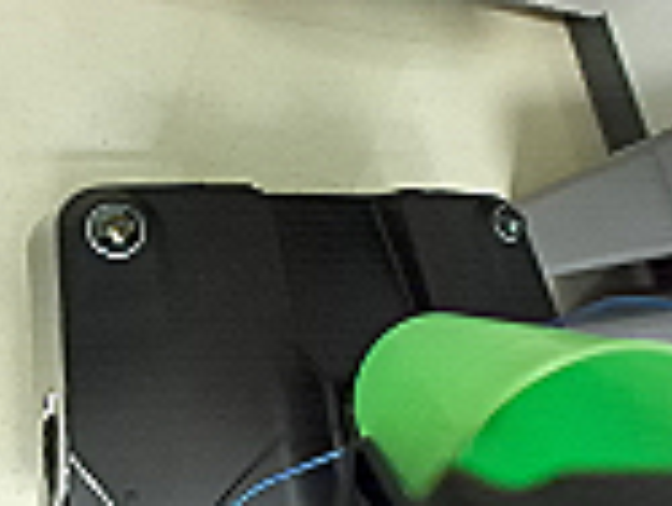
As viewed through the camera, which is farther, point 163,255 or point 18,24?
point 18,24

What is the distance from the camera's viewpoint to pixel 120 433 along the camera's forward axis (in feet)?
1.327

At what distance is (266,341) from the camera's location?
1.582 feet

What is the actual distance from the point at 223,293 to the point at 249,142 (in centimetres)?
49.0

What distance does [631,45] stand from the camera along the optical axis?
130.4cm

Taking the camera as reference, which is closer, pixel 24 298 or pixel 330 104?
pixel 24 298

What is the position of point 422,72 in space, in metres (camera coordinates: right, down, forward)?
(0.199, -0.423, 1.162)

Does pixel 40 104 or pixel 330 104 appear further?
pixel 330 104

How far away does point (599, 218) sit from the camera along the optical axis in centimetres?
96.0

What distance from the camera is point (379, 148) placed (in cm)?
105.5

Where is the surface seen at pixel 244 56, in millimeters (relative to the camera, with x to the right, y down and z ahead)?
(-180, -386, 942)

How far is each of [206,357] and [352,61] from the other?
2.677 ft

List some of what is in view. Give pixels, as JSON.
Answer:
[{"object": "bright green bowl", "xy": [551, 406]}]

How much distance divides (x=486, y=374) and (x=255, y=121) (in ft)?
2.723

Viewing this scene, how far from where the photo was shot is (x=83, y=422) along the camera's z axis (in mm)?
396

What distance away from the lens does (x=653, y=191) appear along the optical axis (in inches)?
35.26

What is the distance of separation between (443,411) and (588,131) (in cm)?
145.1

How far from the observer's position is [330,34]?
105.4cm
